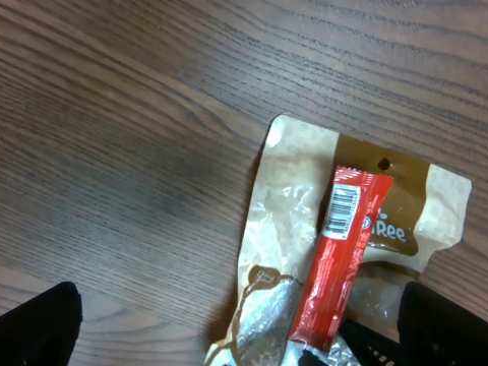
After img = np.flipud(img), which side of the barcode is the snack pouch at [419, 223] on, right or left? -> Right.
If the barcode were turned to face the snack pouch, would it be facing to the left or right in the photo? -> Right.
